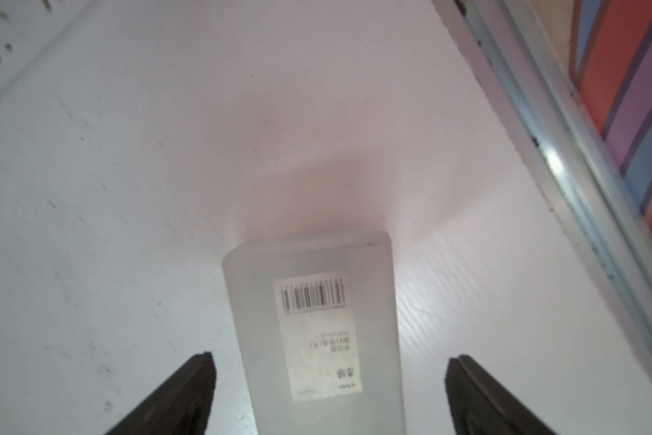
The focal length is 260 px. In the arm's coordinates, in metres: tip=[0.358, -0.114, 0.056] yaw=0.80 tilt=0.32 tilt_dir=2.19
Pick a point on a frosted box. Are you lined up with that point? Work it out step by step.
Frosted box: at (310, 269)
Spot straight below the gripper: (334, 340)
Error right in the image ≈ -0.012 m
Error up in the image ≈ 0.031 m
Image right, in the arm's axes = (cos(yaw), sin(yaw)) = (cos(0.80), sin(0.80)) = (0.697, 0.717)
Image up, in the arm's axes = (-sin(yaw), cos(yaw)) = (-0.717, 0.697)
Move = error right × image right + error up × image up = -0.012 × (0.697, 0.717) + 0.031 × (-0.717, 0.697) = (-0.031, 0.013) m
Target = tip + move = (0.358, -0.114) + (-0.031, 0.013) = (0.327, -0.101) m
Distance to move = √((-0.031)² + 0.013²) = 0.034 m
Lined up (within 0.02 m)? 0.034 ≥ 0.02, so no
